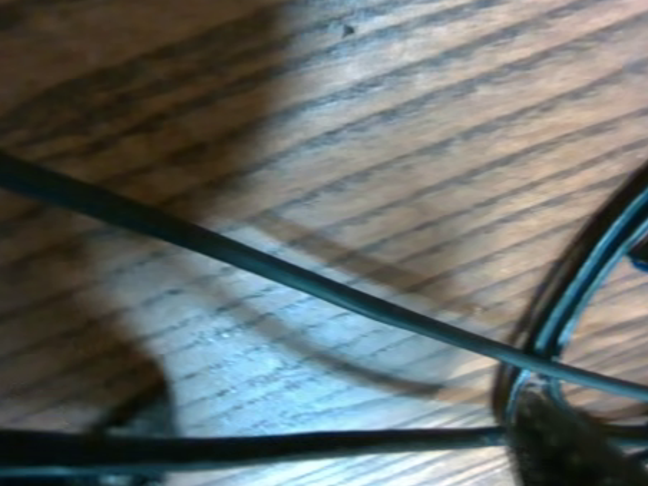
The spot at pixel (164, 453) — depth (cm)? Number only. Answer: 9.5
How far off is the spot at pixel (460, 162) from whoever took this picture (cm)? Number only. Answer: 8.8
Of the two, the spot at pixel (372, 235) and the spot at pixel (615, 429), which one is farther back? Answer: spot at pixel (615, 429)
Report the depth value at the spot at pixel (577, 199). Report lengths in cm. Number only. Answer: 10.1
